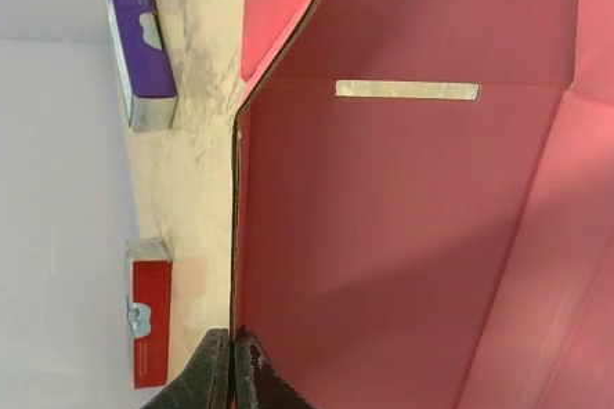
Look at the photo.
> If this photo were printed mirror-reversed across a two-page spread, which page would the purple carton at (150, 96) be on, left or right? Answer in JSON.
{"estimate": "right"}
> Is the claim 'the pink-red card paper box at (150, 263) is not on the left side of the photo' correct? Answer in JSON.
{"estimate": "no"}
